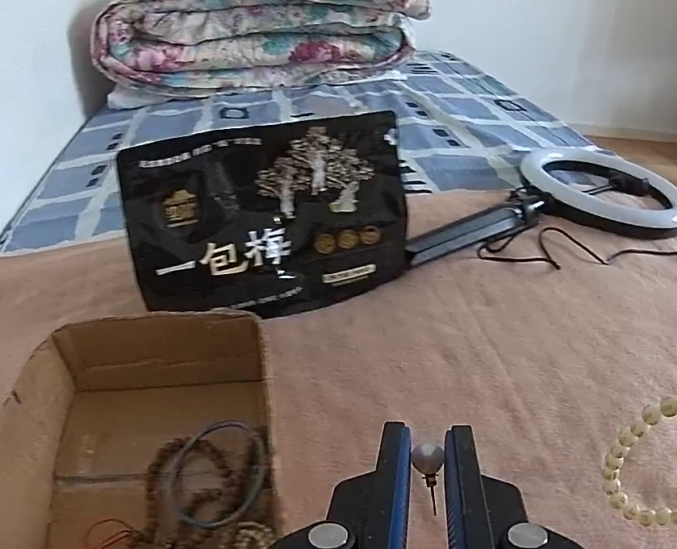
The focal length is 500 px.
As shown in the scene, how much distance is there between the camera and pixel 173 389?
0.34 metres

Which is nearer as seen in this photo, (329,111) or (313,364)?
(313,364)

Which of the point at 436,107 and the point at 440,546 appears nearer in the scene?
the point at 440,546

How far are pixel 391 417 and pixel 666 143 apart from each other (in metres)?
2.17

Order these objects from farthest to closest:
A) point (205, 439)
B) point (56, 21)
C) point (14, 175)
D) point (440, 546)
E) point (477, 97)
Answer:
1. point (477, 97)
2. point (56, 21)
3. point (14, 175)
4. point (205, 439)
5. point (440, 546)

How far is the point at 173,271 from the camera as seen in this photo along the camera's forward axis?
0.37m

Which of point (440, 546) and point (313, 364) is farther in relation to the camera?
point (313, 364)

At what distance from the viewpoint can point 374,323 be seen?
1.339 feet

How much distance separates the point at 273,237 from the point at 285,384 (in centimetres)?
12.0

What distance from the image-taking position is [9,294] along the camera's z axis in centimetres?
43.7

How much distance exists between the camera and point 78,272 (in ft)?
1.52

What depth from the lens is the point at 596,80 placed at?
1663 millimetres

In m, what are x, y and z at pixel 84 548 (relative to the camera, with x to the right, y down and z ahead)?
(-0.162, 0.158, 0.239)

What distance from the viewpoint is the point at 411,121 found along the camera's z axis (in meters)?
0.87

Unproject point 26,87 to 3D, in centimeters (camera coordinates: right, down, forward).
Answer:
(-53.9, -31.8, 67.6)

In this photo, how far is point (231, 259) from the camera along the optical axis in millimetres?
388

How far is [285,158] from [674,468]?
0.38m

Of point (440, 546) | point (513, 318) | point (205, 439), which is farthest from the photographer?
point (513, 318)

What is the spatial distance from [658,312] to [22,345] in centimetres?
60.3

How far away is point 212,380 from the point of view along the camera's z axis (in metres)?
0.35

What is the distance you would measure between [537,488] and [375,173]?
279mm

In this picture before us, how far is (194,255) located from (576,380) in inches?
12.31

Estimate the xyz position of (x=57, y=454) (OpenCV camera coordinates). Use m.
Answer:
(-0.201, 0.117, 0.290)
